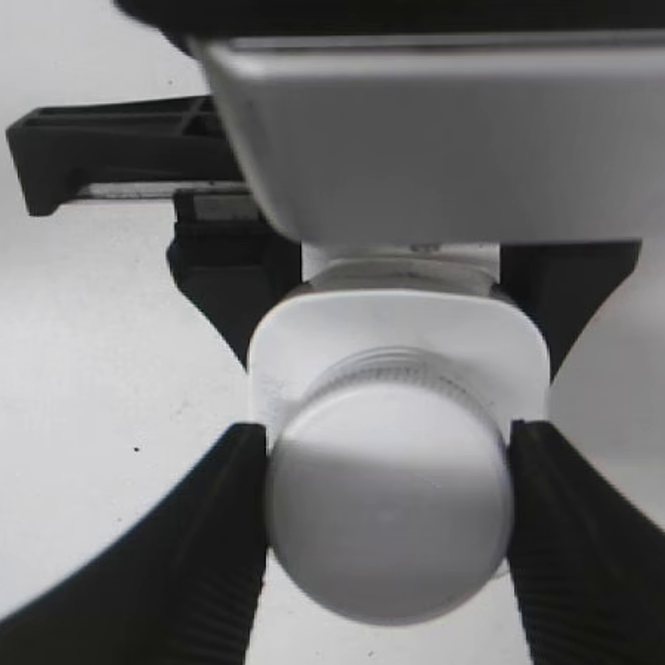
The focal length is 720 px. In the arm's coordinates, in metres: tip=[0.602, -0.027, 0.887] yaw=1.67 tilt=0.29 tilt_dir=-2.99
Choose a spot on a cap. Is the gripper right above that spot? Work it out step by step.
Cap: at (389, 519)
Where the gripper would land: (391, 479)
Offset right in the image ≈ 0.000 m
Offset up in the image ≈ 0.000 m
Image right, in the arm's axes = (cos(yaw), sin(yaw)) = (cos(1.67), sin(1.67)) = (-0.099, 0.995)
Image up, in the arm's axes = (-sin(yaw), cos(yaw)) = (-0.995, -0.099)
Move = offset right × image right + offset up × image up = 0.000 × (-0.099, 0.995) + 0.000 × (-0.995, -0.099) = (0.000, 0.000) m
New position = tip + move = (0.602, -0.027) + (0.000, 0.000) = (0.602, -0.027) m
Length of the move = √(0.000² + 0.000²) = 0.000 m
Lined up (within 0.02 m)? 0.000 < 0.02, so yes
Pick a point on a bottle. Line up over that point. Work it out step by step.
Bottle: at (395, 333)
Where the gripper would land: (391, 479)
Offset right in the image ≈ 0.001 m
Offset up in the image ≈ 0.023 m
Image right, in the arm's axes = (cos(yaw), sin(yaw)) = (cos(1.67), sin(1.67)) = (-0.099, 0.995)
Image up, in the arm's axes = (-sin(yaw), cos(yaw)) = (-0.995, -0.099)
Move = offset right × image right + offset up × image up = 0.001 × (-0.099, 0.995) + 0.023 × (-0.995, -0.099) = (-0.023, -0.001) m
New position = tip + move = (0.602, -0.027) + (-0.023, -0.001) = (0.579, -0.028) m
Length of the move = √((-0.023)² + (-0.001)²) = 0.023 m
Lined up to begin with (within 0.02 m)? 0.023 ≥ 0.02, so no
